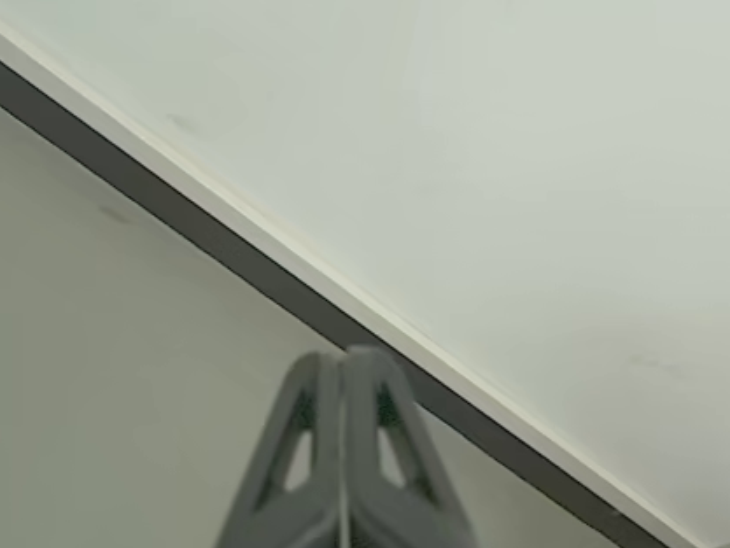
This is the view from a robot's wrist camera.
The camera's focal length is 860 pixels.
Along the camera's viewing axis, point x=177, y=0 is 683 millimeters out.
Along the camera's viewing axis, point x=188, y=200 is 784 millimeters out.
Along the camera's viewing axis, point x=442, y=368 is 865 millimeters out.
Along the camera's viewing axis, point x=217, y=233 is 808 millimeters out.
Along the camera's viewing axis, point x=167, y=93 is 733 millimeters out.
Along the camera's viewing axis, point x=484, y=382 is 881 millimeters out.
